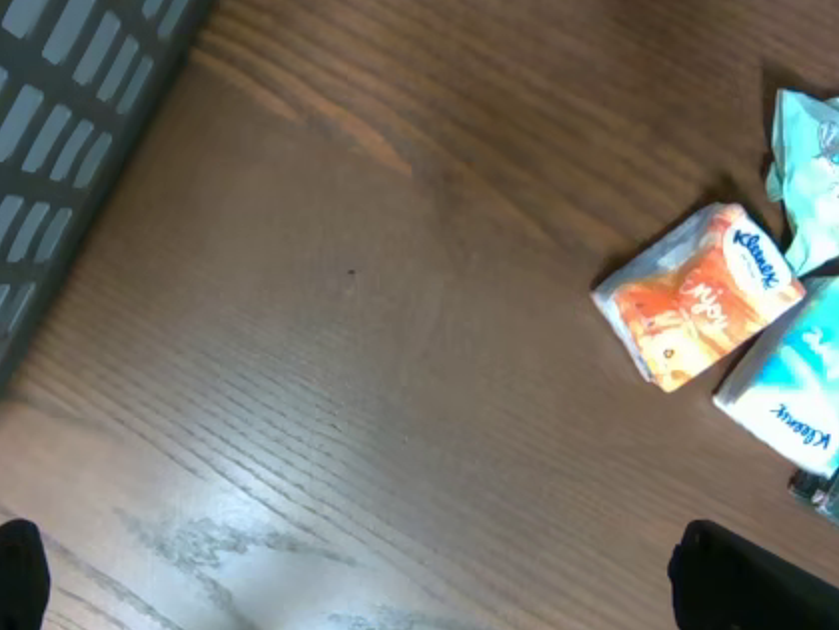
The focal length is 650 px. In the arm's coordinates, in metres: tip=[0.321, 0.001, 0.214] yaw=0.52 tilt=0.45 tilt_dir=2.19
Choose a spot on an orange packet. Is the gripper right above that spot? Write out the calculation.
Orange packet: pixel (710, 287)
Where the gripper would land: (370, 400)
Error right in the picture ~ 0.143 m
Error up in the picture ~ 0.054 m
Picture right, in the arm's axes = (cos(yaw), sin(yaw)) = (cos(0.52), sin(0.52)) = (0.868, 0.497)
Picture up, in the arm's axes = (-sin(yaw), cos(yaw)) = (-0.497, 0.868)
Move = error right * picture right + error up * picture up = 0.143 * (0.868, 0.497) + 0.054 * (-0.497, 0.868) = (0.097, 0.118) m
Target = tip + move = (0.321, 0.001) + (0.097, 0.118) = (0.418, 0.119) m
Length of the move = sqrt(0.097**2 + 0.118**2) = 0.153 m
Lined up (within 0.02 m)? 0.153 >= 0.02, so no
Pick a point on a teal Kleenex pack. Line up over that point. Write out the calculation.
Teal Kleenex pack: pixel (830, 367)
Where the gripper would land: (370, 400)
Error right in the picture ~ 0.195 m
Error up in the picture ~ 0.021 m
Picture right, in the arm's axes = (cos(yaw), sin(yaw)) = (cos(0.52), sin(0.52)) = (0.868, 0.497)
Picture up, in the arm's axes = (-sin(yaw), cos(yaw)) = (-0.497, 0.868)
Move = error right * picture right + error up * picture up = 0.195 * (0.868, 0.497) + 0.021 * (-0.497, 0.868) = (0.159, 0.115) m
Target = tip + move = (0.321, 0.001) + (0.159, 0.115) = (0.480, 0.116) m
Length of the move = sqrt(0.159**2 + 0.115**2) = 0.196 m
Lined up before the move (within 0.02 m)? 0.196 >= 0.02, so no
